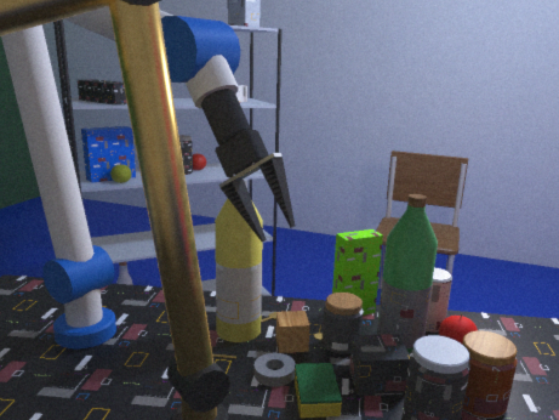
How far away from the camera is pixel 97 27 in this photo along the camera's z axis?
0.737m

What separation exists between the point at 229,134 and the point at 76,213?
394 mm

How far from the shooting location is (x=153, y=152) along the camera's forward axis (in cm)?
55.2

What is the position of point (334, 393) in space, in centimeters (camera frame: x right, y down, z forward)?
(8.5, 28.7, 76.5)

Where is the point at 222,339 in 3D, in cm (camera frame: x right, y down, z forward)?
(-11.0, 25.2, 96.9)

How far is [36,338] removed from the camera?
0.964 meters

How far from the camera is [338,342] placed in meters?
0.910

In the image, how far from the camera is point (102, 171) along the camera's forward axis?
1.889 m

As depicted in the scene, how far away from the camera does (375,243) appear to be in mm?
1022

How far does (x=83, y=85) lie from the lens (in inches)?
73.19

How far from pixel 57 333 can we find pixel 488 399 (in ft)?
2.468

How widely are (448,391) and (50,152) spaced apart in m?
0.734

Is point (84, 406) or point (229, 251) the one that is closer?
point (84, 406)

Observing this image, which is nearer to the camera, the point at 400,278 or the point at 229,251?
the point at 400,278

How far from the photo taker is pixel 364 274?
3.398 ft

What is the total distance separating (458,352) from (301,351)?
0.330 meters
